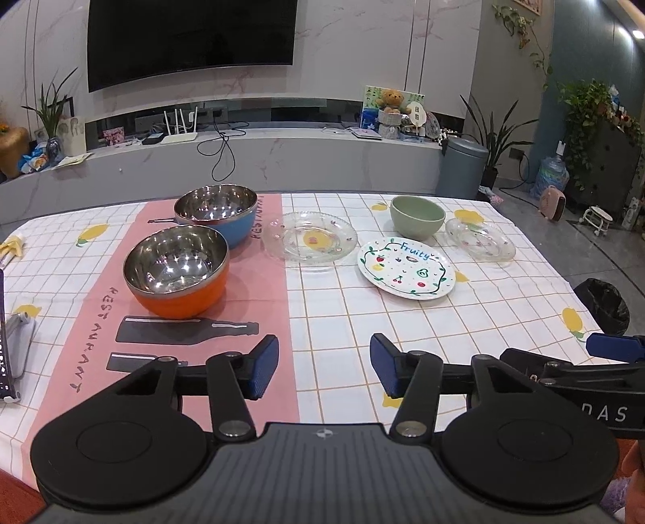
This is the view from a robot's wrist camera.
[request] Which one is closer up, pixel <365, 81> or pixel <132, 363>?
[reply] Pixel <132, 363>.
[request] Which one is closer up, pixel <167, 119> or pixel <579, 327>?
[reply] Pixel <579, 327>.
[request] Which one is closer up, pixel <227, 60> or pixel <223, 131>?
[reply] Pixel <227, 60>.
